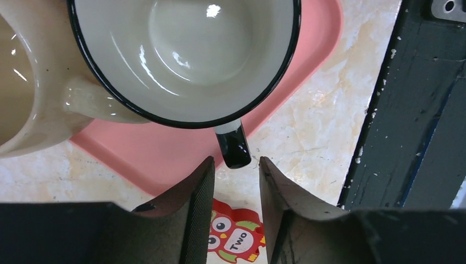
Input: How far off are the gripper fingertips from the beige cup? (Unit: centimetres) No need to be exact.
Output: 10
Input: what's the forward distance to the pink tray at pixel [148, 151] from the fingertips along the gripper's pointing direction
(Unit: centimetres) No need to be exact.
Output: 4
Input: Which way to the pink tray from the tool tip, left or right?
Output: left
